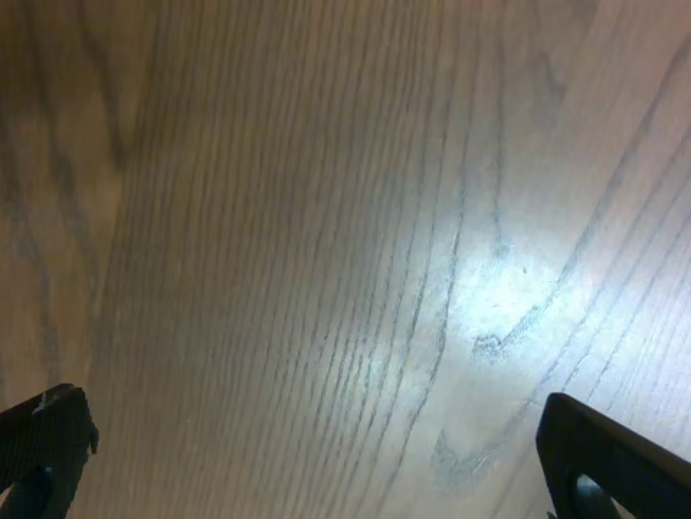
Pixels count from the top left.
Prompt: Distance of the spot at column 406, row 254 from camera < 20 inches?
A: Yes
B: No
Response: A

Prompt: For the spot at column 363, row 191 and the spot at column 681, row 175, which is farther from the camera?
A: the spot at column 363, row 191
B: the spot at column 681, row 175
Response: B

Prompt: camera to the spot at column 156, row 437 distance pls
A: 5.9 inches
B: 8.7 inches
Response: B

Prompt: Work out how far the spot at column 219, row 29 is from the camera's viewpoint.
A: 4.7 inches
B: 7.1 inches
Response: B

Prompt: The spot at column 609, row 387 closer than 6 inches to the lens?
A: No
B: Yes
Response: A

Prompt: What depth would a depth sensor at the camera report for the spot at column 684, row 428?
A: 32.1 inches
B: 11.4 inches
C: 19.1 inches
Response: B

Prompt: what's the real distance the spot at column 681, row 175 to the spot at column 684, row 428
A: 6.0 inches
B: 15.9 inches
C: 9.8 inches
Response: A

